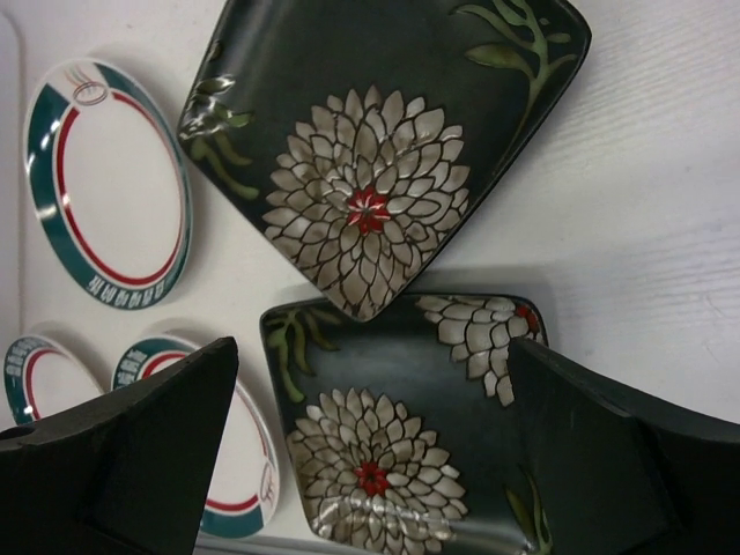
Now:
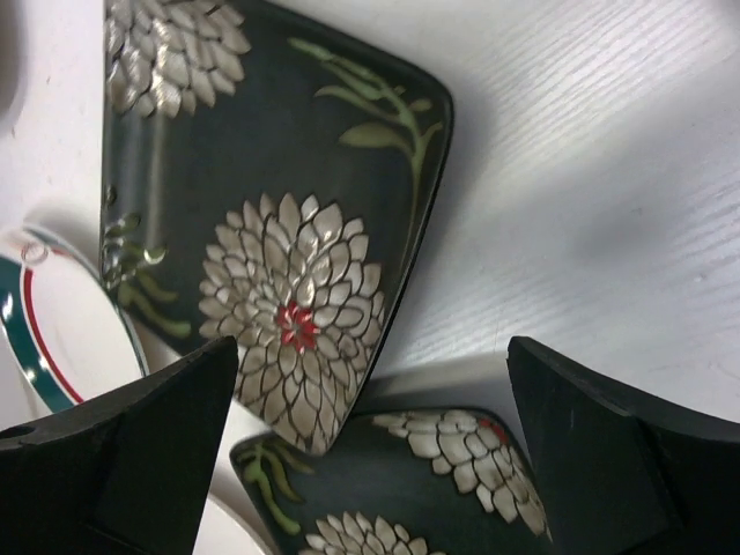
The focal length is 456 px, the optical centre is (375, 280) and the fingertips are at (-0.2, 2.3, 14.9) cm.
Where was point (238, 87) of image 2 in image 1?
out of view
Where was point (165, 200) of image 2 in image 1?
[268, 71]
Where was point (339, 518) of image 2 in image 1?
[344, 393]
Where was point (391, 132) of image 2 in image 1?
[519, 56]
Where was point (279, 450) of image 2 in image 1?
[308, 322]
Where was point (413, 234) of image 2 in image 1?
[513, 147]
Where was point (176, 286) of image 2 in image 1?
[252, 153]
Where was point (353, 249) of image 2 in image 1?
[445, 150]
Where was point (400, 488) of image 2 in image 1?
[413, 369]
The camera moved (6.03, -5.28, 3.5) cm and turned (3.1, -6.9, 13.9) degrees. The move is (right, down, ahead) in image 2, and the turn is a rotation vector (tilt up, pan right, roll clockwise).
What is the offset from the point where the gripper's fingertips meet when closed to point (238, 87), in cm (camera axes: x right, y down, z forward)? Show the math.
Match in image 1: out of view, so can't triangulate
Estimated depth ≈ 20.8 cm
Right of the camera = (x - centre x) * depth / focal length = (238 - 375) * 20.8 / 456 = -6.2 cm
Down from the camera = (y - centre y) * depth / focal length = (87 - 280) * 20.8 / 456 = -8.8 cm
Offset = (right, down, depth) - fingertips = (-6.2, -8.8, 20.8) - (-0.2, 2.3, 14.9) = (-6.0, -11.1, 5.9) cm
Between the fingers? no
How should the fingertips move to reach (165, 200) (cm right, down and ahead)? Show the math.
Match in image 1: (268, 71)
Lens distortion: small
Corrected for the turn = (268, 71) rotated by (-3.1, 6.9, -13.9) degrees = (284, 129)
Shift in x = 284 - 165 = 119 px
Pixels from centre = 284 - 375 = -91 px
Depth = (focal length * move right - pixels from centre * move ahead) / shift = (456 * 6.03 - (-91) * 3.5) / 119 = (2749.68 - (-318.5)) / 119 = 3068.18 / 119 = 25.8 cm
Right of the camera = (x - centre x) * depth / focal length = (165 - 375) * 25.8 / 456 = -11.9 cm
Down from the camera = (y - centre y) * depth / focal length = (200 - 280) * 25.8 / 456 = -4.5 cm
Offset = (right, down, depth) - fingertips = (-11.9, -4.5, 25.8) - (-0.2, 2.3, 14.9) = (-11.7, -6.8, 10.9) cm
Between the fingers? no
